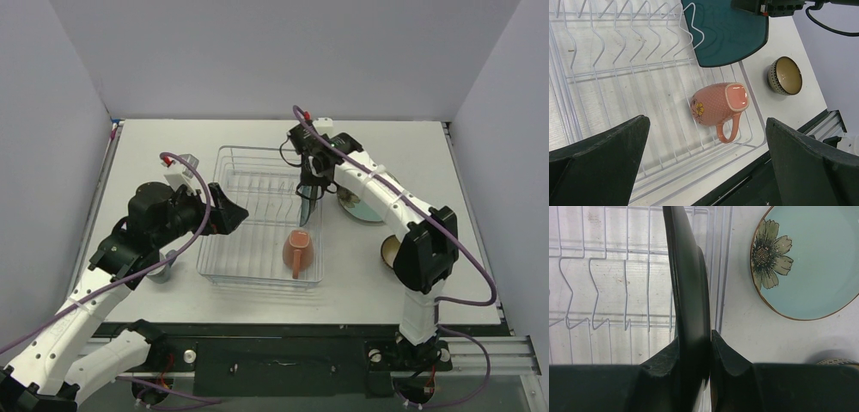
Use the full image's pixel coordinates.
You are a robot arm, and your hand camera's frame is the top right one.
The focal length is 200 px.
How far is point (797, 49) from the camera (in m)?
0.712
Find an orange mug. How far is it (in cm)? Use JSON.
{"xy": [719, 104], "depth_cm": 33.9}
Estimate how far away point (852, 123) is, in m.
0.736
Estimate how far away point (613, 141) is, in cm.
9.8
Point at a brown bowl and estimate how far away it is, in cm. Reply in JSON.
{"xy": [785, 75], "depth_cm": 57.6}
